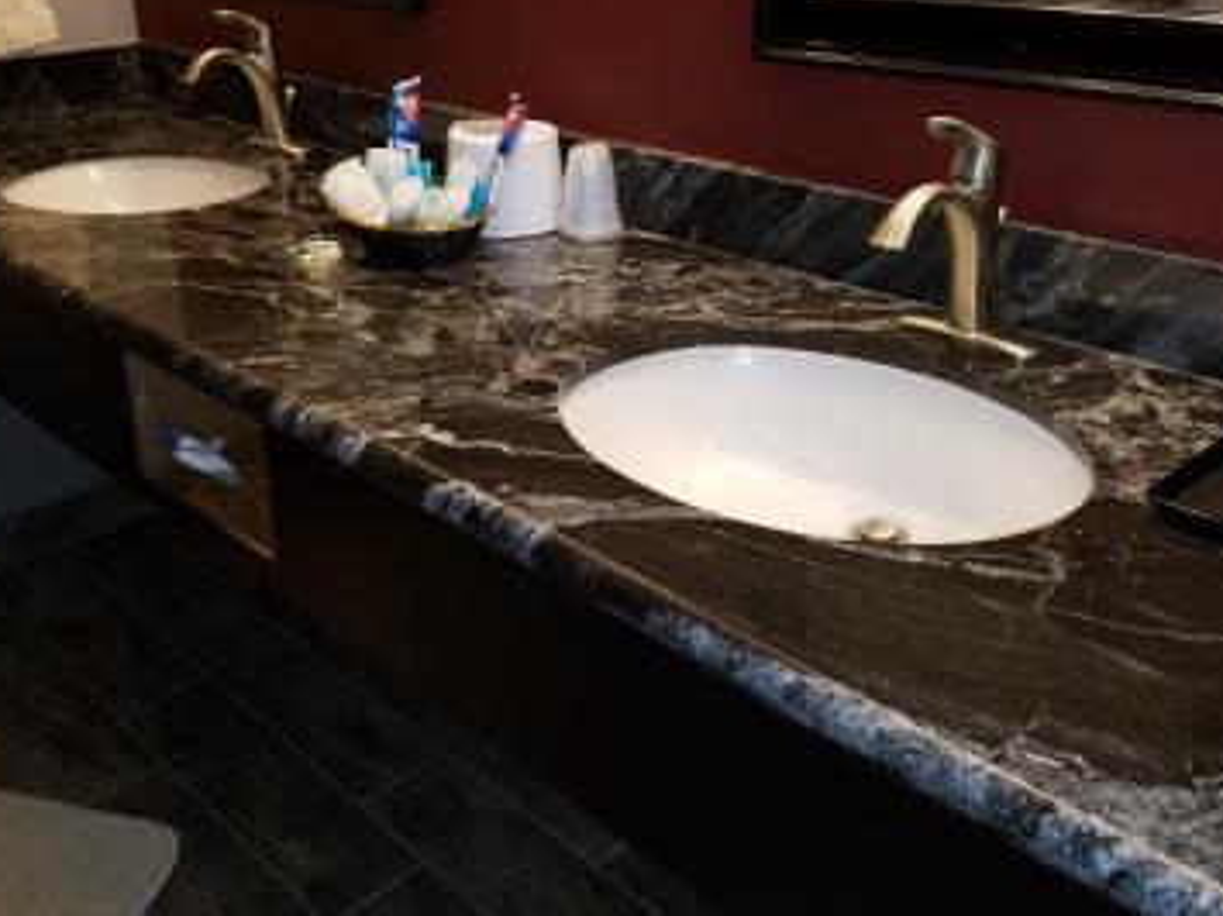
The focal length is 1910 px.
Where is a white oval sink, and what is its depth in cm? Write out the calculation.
Position in the image: (825, 445)
Edge pixels: (563, 404), (1086, 487)
Size in pixels = √((1086 - 563)² + (487 - 404)²) = 530 px
True size ≈ 43.2 cm
Distance from the camera = focal length × true size / size in pixels = 1910 × 43.2 / 530 = 155.7 cm
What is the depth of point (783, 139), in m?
1.76
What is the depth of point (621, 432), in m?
1.54
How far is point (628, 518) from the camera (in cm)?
132.1
